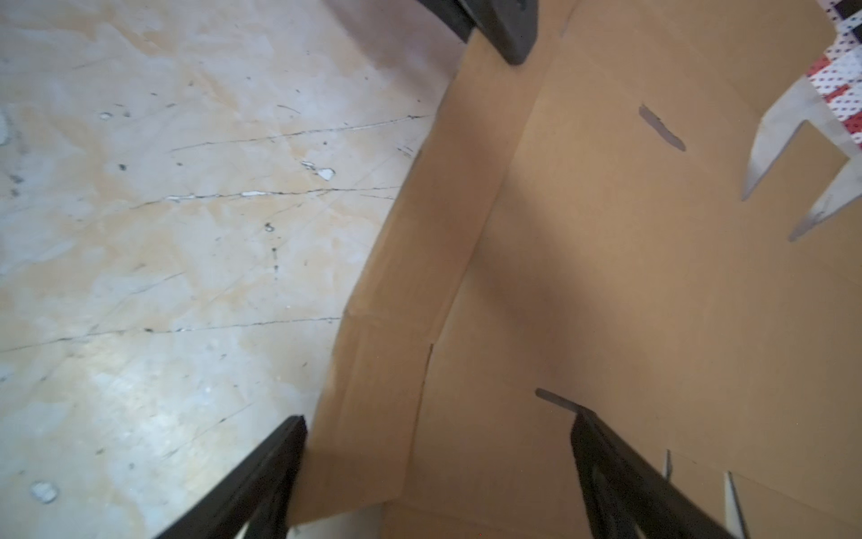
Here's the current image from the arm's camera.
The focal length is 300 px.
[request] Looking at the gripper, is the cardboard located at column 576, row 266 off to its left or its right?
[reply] right
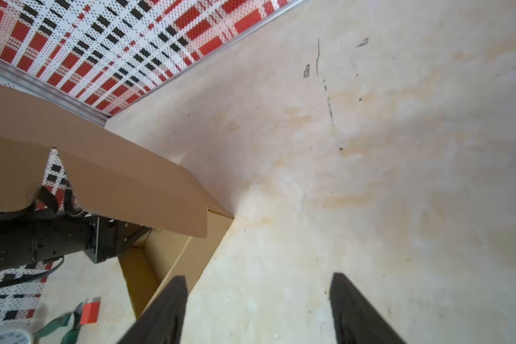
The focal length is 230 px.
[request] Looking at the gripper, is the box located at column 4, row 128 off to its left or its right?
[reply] left
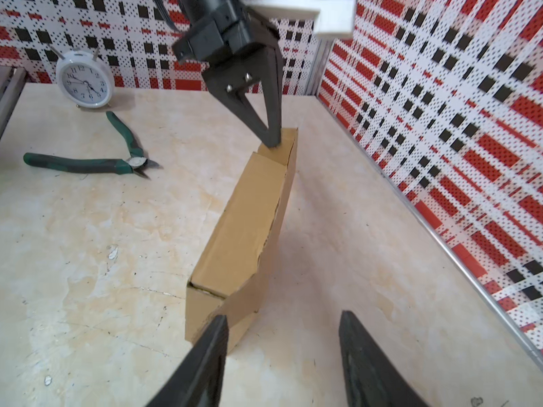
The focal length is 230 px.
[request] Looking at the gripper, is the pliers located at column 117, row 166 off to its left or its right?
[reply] left
